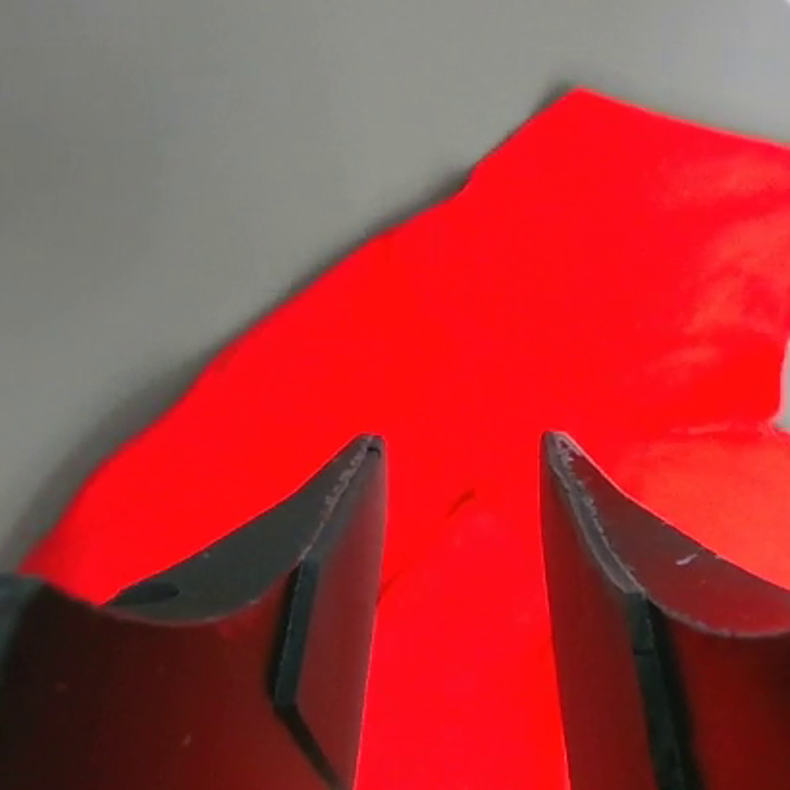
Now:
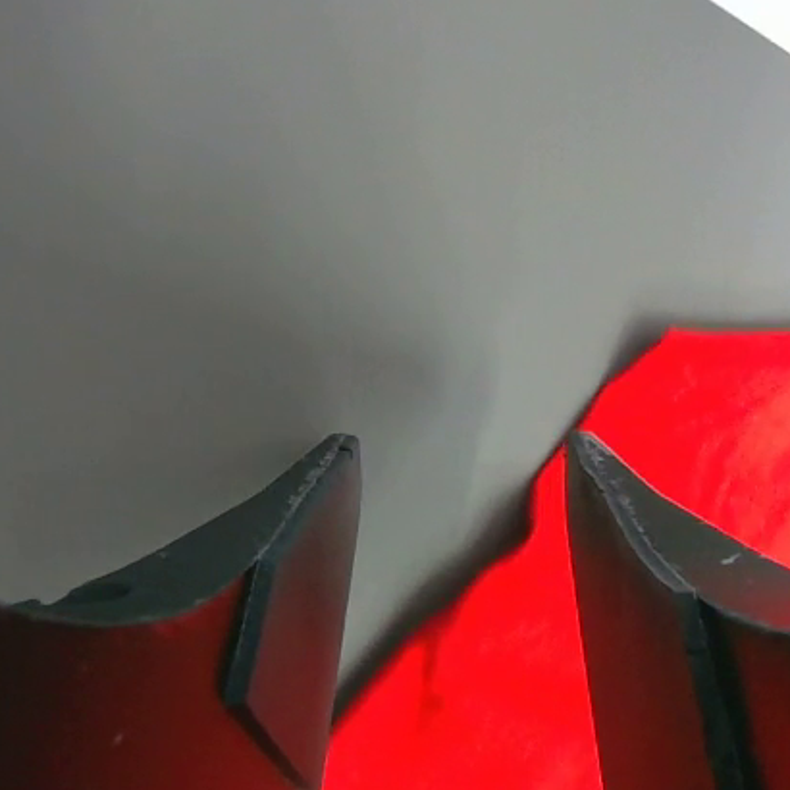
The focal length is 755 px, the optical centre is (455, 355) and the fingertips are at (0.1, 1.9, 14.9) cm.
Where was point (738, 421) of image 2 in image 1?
[637, 190]
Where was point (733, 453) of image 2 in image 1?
[632, 217]
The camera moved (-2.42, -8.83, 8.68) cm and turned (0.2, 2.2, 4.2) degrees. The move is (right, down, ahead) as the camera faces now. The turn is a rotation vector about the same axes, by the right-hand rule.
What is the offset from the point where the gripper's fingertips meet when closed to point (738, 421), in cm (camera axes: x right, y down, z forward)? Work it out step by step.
Match in image 1: (637, 190)
Lens distortion: small
Without the rotation = (637, 190) rotated by (-0.2, -2.2, -4.2) degrees = (594, 182)
Shift in y = 182 - 421 = -239 px
Pixels from centre = 182 - 355 = -173 px
Depth = (focal length * move down - pixels from centre * move ahead) / shift = (755 * (-8.83) - (-173) * 8.68) / (-239) = (-6666.65 - (-1501.64)) / (-239) = -5165.01 / (-239) = 21.6 cm
Right of the camera = (x - centre x) * depth / focal length = (738 - 455) * 21.6 / 755 = 8.1 cm
Down from the camera = (y - centre y) * depth / focal length = (421 - 355) * 21.6 / 755 = 1.9 cm
From the fingertips = (right, down, depth) - fingertips = (8.1, 1.9, 21.6) - (0.1, 1.9, 14.9) = (8.0, 0.0, 6.7) cm
Between the fingers? no
